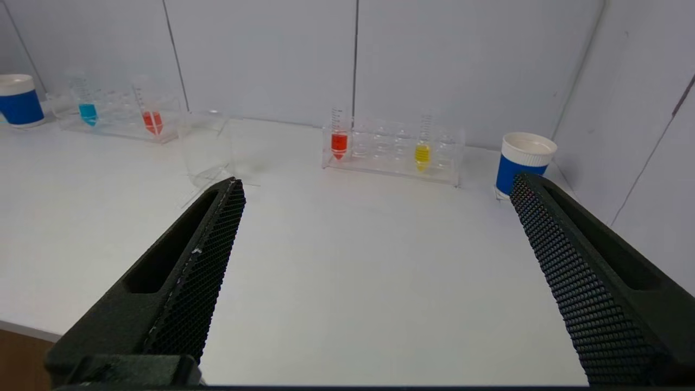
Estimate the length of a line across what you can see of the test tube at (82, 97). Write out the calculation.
Actual size ≈ 10.2 cm
Opposite edges: (74, 73), (93, 126)
Apparent size = √((93 - 74)² + (126 - 73)²) = 56 px
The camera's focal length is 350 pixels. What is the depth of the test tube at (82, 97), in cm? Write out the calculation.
Distance = focal length · actual size / apparent size = 350 · 10.2 / 56 = 63.7 cm
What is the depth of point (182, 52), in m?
0.757
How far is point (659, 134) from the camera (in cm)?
40.3
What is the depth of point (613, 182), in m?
0.480
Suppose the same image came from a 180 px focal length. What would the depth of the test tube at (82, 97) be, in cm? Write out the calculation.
Distance = focal length · actual size / apparent size = 180 · 10.2 / 56 = 32.8 cm
